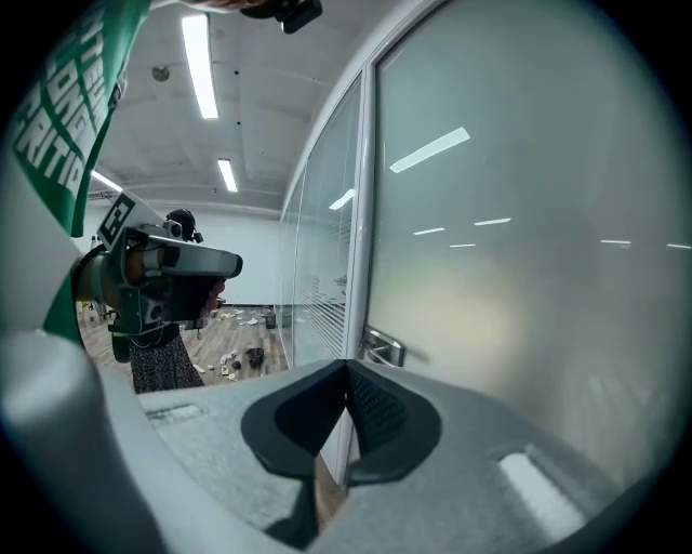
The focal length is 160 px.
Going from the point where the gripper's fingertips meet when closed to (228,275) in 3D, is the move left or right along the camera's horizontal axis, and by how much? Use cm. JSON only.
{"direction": "left", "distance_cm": 12.2}

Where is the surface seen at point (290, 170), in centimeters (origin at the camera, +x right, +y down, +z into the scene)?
(-139.7, -260.8, 341.6)

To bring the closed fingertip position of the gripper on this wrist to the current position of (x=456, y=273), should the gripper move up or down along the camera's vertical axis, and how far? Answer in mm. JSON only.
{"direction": "up", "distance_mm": 62}

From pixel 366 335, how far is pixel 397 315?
14.4cm

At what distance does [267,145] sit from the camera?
8.461 feet

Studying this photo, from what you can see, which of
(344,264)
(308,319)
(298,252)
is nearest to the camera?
(344,264)

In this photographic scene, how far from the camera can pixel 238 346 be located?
2.10 m

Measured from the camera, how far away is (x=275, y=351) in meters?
2.20

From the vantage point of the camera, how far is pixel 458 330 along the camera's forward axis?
10.85 inches

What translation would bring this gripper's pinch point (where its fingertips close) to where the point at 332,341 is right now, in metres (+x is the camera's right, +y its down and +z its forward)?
(-0.065, 0.243, 0.620)

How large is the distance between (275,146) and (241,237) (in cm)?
265.7

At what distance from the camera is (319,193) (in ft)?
3.37

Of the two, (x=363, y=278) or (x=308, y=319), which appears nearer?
(x=363, y=278)

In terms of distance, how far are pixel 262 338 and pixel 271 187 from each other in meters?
4.00

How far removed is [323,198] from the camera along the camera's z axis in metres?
0.94

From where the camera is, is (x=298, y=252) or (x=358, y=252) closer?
(x=358, y=252)

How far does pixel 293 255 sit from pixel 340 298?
1.26 meters

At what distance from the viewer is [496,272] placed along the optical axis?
0.714 feet

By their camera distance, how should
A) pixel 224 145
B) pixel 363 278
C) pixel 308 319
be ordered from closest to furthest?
1. pixel 363 278
2. pixel 308 319
3. pixel 224 145

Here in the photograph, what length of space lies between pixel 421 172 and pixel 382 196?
157 millimetres

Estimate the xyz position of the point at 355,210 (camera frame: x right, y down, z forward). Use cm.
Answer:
(2.5, -23.2, 53.6)

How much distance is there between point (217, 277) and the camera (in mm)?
155

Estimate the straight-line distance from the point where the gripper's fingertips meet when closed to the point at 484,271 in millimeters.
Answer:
288

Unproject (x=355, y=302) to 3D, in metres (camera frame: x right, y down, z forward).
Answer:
(0.024, 0.080, 0.523)

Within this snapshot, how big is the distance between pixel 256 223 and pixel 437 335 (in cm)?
522.6

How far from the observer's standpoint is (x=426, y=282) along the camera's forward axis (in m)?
0.35
